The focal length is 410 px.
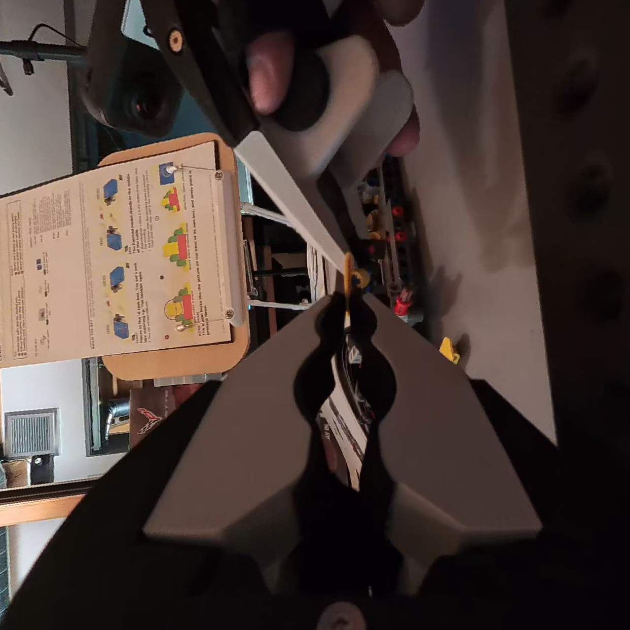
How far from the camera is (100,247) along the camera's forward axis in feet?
2.152

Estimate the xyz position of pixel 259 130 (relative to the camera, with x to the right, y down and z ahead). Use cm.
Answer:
(-1.8, -6.5, 15.5)

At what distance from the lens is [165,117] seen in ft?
0.809

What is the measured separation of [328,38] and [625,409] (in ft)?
0.493

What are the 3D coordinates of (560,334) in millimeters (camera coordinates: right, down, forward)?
(57, 5, 89)

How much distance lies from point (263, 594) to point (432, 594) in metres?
0.023

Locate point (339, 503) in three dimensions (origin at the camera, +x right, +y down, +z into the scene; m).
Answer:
(0.013, 0.095, 0.195)

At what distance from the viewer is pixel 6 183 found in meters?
4.032

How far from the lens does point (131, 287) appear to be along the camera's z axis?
2.071ft

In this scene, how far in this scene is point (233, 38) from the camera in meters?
0.148

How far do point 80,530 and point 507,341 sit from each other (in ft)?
0.448

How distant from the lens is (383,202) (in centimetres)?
25.1

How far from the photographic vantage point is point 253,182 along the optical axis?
6.275 feet

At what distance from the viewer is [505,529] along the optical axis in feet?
0.197

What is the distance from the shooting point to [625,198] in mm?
71

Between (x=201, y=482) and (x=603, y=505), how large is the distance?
2.71 inches
